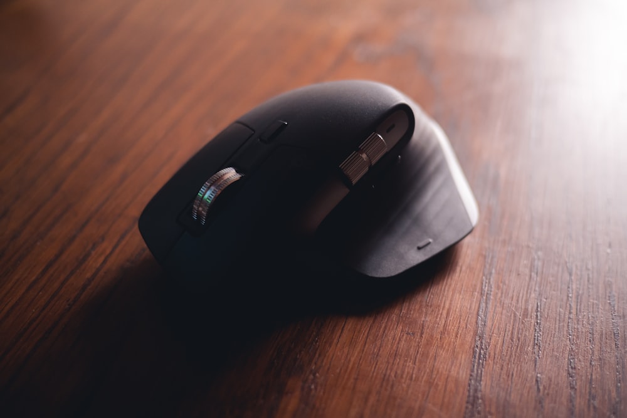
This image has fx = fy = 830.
Find the distance between the black computer mouse near (x=315, y=188) and pixel (x=410, y=234). Measure in millimeters. Answer: 44 millimeters
How far does pixel (x=40, y=289) sit from pixel (x=165, y=245)? Measure in millimeters. Answer: 54 millimeters
does the black computer mouse near (x=315, y=188) sit further than 400 millimeters away from the lens Answer: No
Give me the range from the camera to pixel (x=165, y=245). Measure in millimeters. Answer: 281 millimeters
